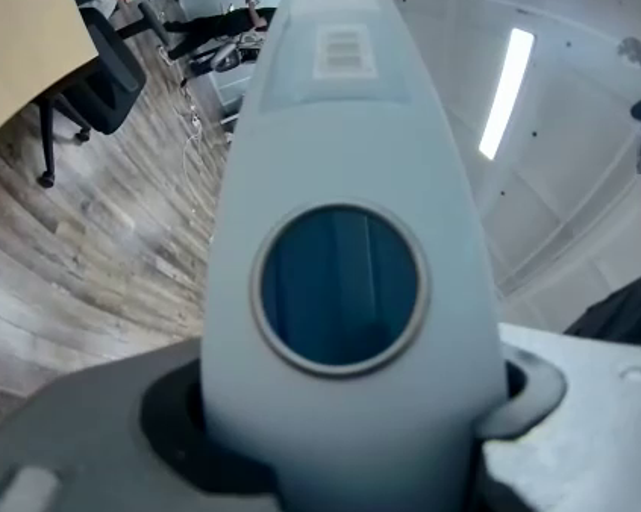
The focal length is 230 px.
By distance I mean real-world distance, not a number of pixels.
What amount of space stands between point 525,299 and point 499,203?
162.0 cm

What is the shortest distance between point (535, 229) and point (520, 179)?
0.72 metres

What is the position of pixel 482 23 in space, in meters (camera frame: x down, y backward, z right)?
(-2.936, -1.528, 2.043)

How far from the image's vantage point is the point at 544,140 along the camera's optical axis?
5.402 feet

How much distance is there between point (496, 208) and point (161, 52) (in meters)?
5.32

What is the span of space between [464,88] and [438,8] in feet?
4.63

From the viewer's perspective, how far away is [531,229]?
2354 millimetres

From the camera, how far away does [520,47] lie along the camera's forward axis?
969 mm

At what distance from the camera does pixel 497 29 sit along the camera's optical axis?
55.66 inches

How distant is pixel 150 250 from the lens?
167.7 centimetres

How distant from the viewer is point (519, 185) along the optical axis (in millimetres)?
2270

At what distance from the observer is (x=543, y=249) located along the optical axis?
224.6cm

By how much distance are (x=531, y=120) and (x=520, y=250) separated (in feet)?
6.17

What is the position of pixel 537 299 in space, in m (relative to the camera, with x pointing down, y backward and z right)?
(0.812, -2.592, 3.188)

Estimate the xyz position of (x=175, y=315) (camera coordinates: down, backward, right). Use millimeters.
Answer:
(499, -1702, -1142)

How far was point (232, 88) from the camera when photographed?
395.6 centimetres

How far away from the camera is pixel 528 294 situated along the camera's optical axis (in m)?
2.74
